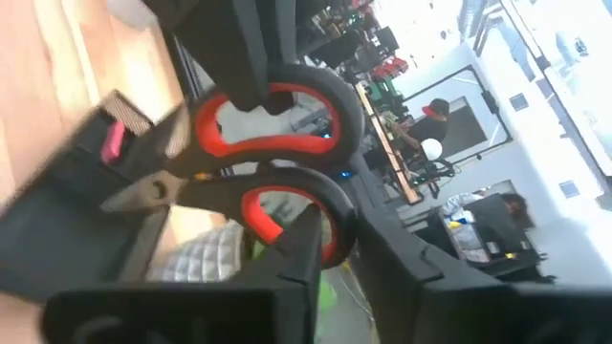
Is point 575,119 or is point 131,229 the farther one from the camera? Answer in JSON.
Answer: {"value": "point 575,119"}
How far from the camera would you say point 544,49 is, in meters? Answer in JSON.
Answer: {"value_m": 3.16}
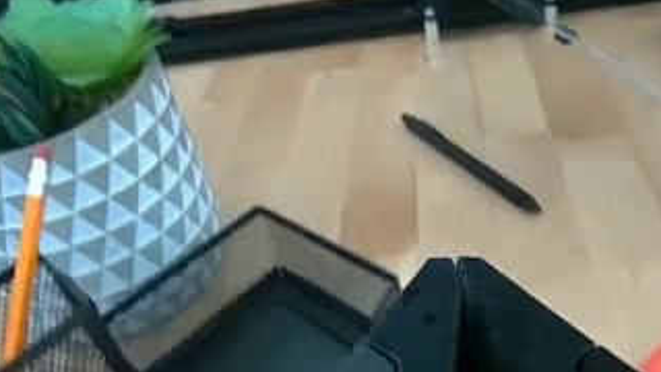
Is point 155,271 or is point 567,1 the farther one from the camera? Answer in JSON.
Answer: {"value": "point 567,1"}
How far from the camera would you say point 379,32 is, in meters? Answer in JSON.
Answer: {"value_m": 0.63}
